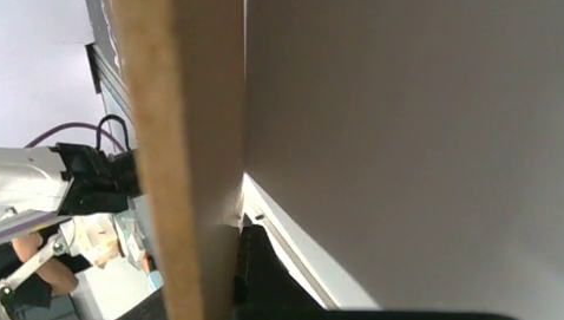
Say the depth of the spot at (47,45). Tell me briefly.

About 81.3 centimetres from the camera.

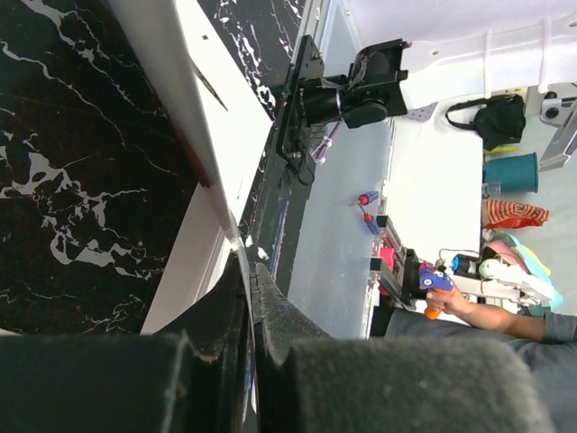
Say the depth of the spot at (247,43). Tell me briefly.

About 43.9 centimetres from the camera.

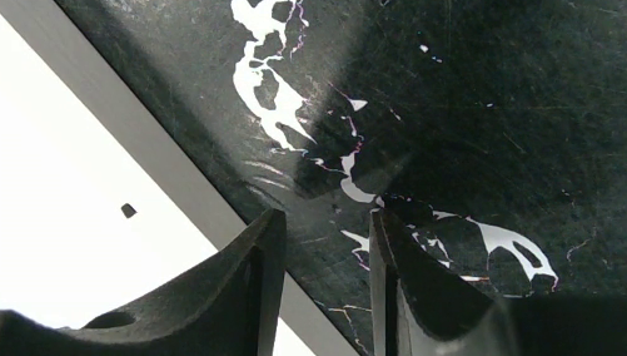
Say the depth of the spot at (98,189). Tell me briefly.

About 17.2 centimetres from the camera.

